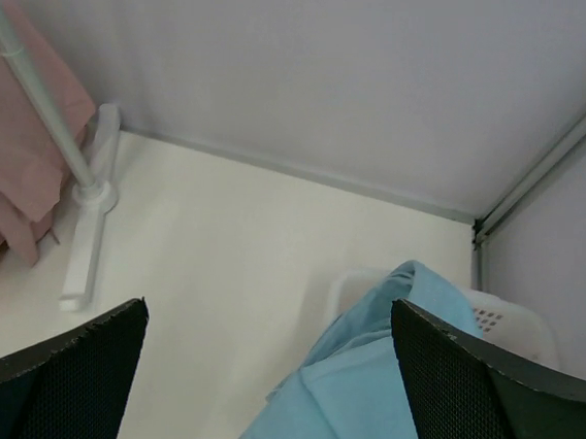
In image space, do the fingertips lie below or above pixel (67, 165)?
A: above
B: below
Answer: B
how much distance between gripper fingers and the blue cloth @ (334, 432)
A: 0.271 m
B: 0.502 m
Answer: A
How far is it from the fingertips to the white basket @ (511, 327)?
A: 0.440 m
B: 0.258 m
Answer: A
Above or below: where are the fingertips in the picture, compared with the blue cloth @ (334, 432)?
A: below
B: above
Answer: B
